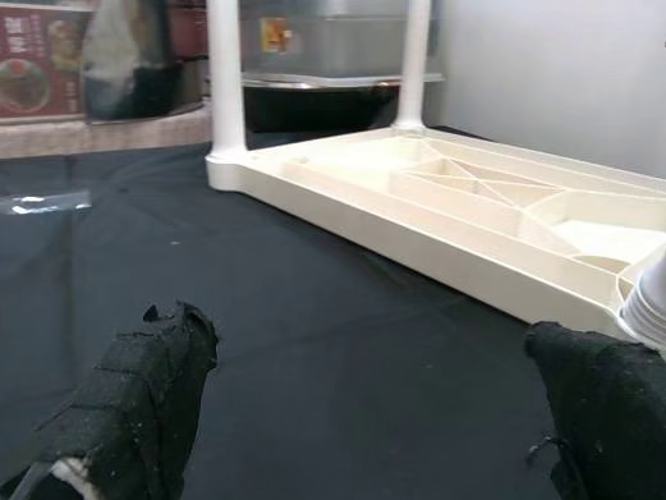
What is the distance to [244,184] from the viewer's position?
0.591 meters

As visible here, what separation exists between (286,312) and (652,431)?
311 mm

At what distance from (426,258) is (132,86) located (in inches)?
30.29

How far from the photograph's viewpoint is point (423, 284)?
1.346 feet

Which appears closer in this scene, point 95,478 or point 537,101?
point 95,478

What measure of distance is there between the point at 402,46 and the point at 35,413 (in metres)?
0.757

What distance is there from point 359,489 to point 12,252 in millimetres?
372

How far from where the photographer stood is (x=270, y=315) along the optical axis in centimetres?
36.3

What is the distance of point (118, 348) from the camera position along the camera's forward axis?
7.9 centimetres

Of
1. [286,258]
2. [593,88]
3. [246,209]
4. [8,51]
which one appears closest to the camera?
[286,258]

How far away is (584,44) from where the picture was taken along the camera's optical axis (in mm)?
724

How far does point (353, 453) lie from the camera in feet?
0.811

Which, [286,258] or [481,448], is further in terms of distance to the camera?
[286,258]

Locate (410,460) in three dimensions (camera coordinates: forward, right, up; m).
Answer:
(0.243, 0.037, -0.100)

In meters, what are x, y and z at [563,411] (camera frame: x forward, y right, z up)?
(0.090, 0.040, -0.028)

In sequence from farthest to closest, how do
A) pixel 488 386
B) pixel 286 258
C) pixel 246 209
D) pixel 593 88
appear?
1. pixel 593 88
2. pixel 246 209
3. pixel 286 258
4. pixel 488 386

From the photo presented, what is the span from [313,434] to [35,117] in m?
0.882

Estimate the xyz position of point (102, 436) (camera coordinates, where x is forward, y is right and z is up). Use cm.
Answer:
(6.1, -2.7, -2.2)

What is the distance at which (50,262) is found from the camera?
16.90 inches

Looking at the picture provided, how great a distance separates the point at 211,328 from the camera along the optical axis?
9.8 centimetres

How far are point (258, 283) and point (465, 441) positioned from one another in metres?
0.207

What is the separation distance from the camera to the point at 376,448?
25.1 centimetres

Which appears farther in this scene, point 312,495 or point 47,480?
point 312,495
